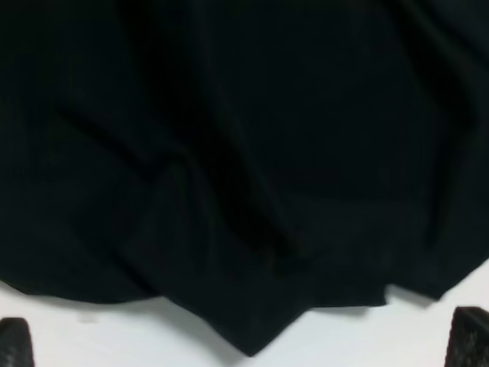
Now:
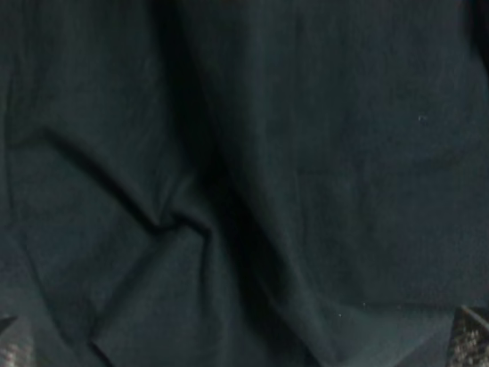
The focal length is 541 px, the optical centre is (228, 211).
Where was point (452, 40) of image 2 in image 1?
out of view
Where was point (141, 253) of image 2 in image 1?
[141, 188]
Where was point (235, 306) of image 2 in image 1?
[219, 216]
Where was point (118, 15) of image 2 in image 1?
[91, 15]
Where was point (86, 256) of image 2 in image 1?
[102, 196]
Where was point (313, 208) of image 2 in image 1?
[265, 135]
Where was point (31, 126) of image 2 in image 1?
[45, 105]
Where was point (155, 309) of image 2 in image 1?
[159, 226]
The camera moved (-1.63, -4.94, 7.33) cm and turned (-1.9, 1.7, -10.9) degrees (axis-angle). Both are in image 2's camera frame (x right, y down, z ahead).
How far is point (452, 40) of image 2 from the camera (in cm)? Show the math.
In image 1: out of view, so can't triangulate
Estimated depth: about 23.9 cm
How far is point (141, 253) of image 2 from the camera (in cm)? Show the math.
In image 1: (141, 188)
Lens distortion: small
Corrected for the turn = (141, 188) rotated by (1.9, -1.7, 10.9) degrees = (132, 152)
Shift in y = 152 - 253 = -101 px
Pixels from centre = 152 - 211 = -59 px
Depth = (focal length * move down - pixels from centre * move ahead) / shift = (541 * (-4.94) - (-59) * 7.33) / (-101) = (-2672.54 - (-432.47)) / (-101) = -2240.07 / (-101) = 22.2 cm
